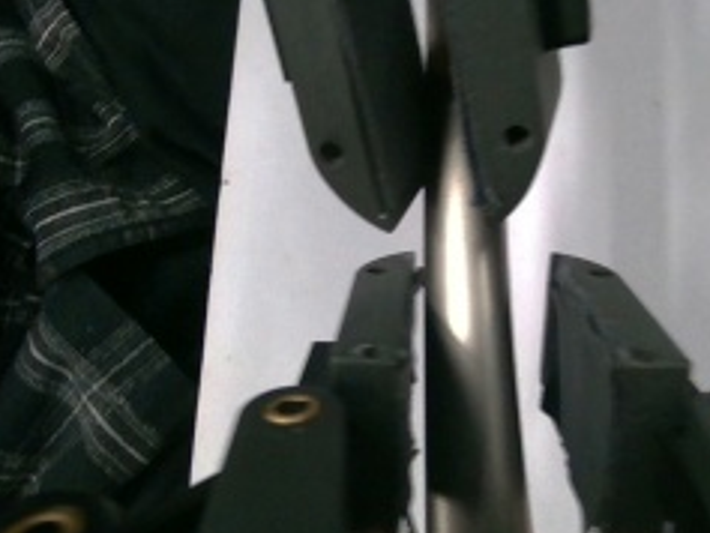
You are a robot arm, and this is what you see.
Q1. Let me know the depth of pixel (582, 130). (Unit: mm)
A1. 152 millimetres

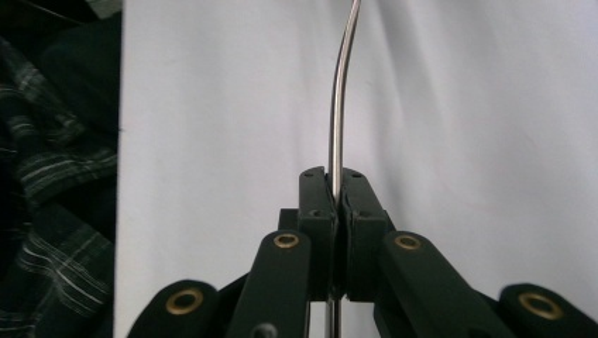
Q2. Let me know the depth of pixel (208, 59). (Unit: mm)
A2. 165 millimetres

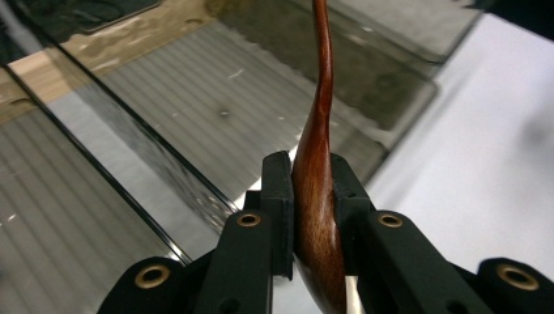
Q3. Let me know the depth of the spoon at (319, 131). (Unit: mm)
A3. 90 millimetres

